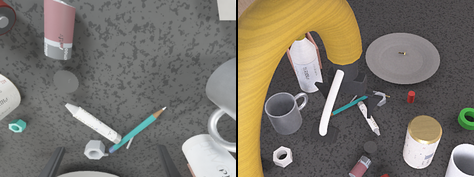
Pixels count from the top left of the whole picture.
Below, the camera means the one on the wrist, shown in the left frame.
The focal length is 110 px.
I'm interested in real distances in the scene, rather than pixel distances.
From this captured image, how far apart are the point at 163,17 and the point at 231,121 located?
208 millimetres

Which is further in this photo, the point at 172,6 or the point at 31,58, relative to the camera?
the point at 31,58

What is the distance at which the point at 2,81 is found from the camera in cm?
14.5

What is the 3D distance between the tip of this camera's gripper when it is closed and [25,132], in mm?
195

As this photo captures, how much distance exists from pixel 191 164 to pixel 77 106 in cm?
21.6

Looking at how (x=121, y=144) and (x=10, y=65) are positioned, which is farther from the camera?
(x=121, y=144)

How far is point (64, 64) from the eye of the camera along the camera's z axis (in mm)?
147

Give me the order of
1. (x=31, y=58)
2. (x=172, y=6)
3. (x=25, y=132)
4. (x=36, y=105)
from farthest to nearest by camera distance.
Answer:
1. (x=25, y=132)
2. (x=36, y=105)
3. (x=31, y=58)
4. (x=172, y=6)

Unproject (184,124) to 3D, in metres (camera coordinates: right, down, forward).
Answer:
(0.114, 0.061, 0.197)

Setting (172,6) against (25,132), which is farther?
(25,132)

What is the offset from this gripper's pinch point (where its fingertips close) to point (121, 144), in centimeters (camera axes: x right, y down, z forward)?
(1.3, 4.8, 10.6)

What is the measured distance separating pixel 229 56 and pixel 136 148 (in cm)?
20.7

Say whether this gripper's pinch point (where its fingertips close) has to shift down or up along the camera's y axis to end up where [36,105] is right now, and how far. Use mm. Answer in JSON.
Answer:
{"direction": "up", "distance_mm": 27}

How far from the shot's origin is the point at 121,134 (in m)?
0.210

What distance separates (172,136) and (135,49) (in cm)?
17.4

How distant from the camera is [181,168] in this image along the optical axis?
26.6cm

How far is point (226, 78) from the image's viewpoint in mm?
133

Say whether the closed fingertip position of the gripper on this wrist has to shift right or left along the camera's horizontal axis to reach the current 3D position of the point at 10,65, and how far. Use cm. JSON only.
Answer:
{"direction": "left", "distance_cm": 13.2}

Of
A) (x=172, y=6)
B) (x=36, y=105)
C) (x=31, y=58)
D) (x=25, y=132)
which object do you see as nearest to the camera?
(x=172, y=6)

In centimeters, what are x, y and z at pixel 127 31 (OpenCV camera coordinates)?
(1.1, -6.4, 12.8)

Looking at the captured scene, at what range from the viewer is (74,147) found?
0.228m

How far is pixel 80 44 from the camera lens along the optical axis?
0.135m

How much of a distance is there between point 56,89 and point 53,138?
11.0 centimetres

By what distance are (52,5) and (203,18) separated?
0.149 metres

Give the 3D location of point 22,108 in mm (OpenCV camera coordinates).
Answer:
(-151, 32, 181)

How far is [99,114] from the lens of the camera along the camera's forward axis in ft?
0.611

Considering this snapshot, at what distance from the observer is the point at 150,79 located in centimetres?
15.6
